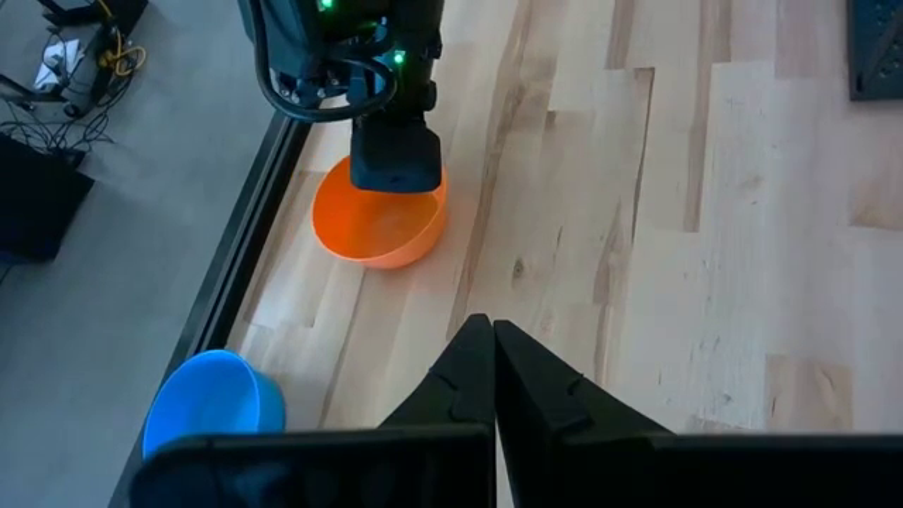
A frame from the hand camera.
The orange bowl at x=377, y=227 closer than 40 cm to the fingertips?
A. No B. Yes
B
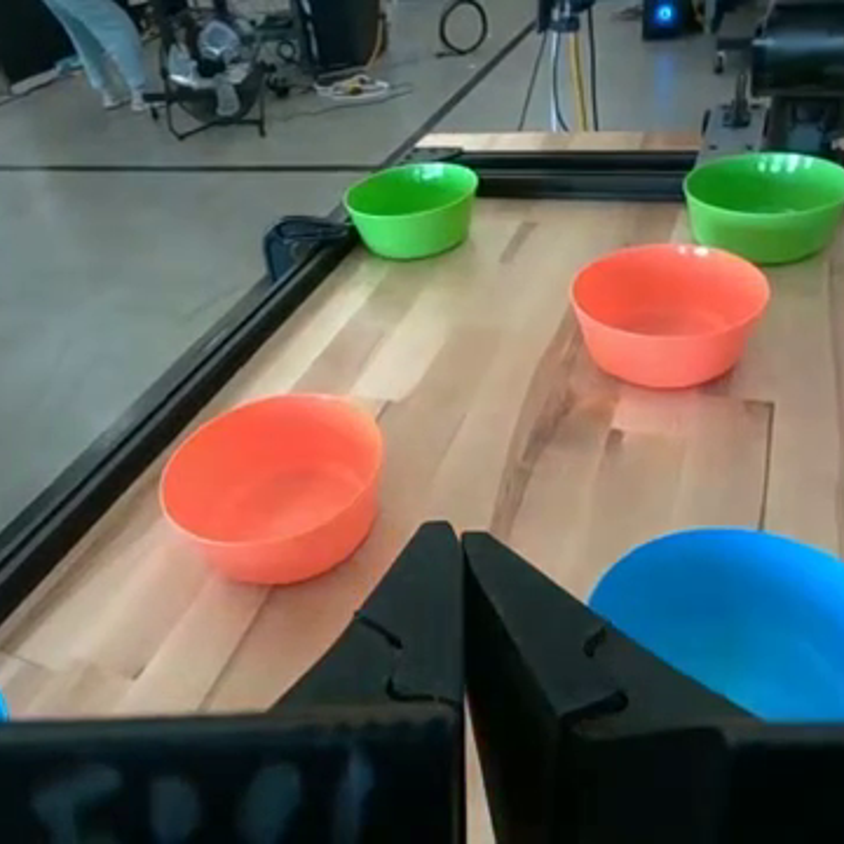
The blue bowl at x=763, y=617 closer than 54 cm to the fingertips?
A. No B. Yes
B
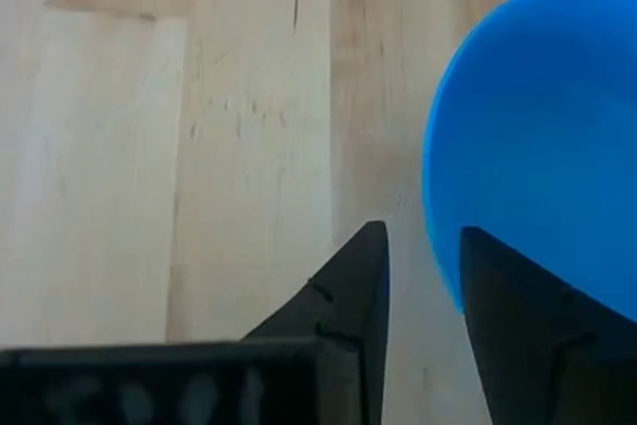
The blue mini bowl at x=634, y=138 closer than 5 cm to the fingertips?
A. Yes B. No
B
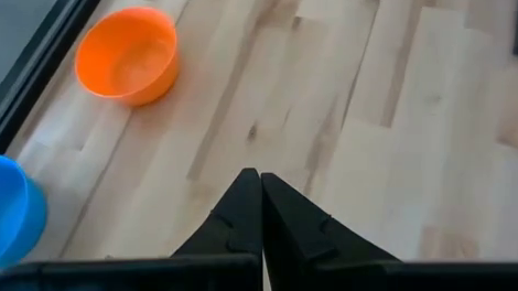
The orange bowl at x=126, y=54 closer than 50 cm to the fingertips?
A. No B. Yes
B
